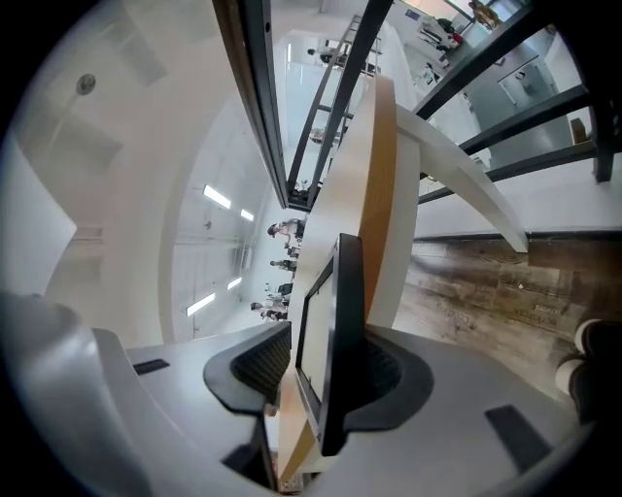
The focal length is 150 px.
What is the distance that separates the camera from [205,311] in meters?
3.68

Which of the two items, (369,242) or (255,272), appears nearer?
(369,242)

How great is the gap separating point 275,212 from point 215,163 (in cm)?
324.6

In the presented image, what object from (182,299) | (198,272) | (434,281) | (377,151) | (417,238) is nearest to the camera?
(377,151)

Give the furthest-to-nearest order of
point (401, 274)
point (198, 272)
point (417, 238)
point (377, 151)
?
point (198, 272)
point (417, 238)
point (401, 274)
point (377, 151)

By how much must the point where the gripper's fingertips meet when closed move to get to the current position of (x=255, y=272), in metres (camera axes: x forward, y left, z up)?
(6.056, 2.630, -0.970)

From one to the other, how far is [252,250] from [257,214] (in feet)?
5.55

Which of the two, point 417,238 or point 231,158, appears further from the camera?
point 231,158

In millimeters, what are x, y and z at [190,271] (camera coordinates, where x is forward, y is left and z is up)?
(3127, 3218, -577)

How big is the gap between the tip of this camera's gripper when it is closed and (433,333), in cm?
85.2

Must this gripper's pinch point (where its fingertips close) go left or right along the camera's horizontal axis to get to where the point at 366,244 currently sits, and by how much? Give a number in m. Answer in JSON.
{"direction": "right", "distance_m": 0.047}

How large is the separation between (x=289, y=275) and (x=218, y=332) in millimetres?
3473

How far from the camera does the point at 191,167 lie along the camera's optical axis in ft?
4.00

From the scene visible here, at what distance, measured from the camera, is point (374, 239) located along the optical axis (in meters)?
0.11

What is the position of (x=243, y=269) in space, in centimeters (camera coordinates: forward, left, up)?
(613.1, 318.6, -90.4)

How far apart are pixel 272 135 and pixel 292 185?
0.74 meters

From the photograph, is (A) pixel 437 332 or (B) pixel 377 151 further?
(A) pixel 437 332

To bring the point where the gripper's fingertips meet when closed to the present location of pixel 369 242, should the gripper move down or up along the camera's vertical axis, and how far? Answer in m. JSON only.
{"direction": "up", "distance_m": 0.058}

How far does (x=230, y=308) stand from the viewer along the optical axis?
5.29 m

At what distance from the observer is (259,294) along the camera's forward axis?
615.2 centimetres

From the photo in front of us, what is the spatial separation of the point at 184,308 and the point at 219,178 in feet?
12.12

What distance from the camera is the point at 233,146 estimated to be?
3.75 m

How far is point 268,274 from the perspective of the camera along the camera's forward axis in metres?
6.17

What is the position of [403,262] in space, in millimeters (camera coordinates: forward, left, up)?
(136, -91, -14)

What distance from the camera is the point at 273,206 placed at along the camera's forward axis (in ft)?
20.45

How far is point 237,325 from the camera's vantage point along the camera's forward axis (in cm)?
453.1

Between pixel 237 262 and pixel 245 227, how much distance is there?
5.068 feet
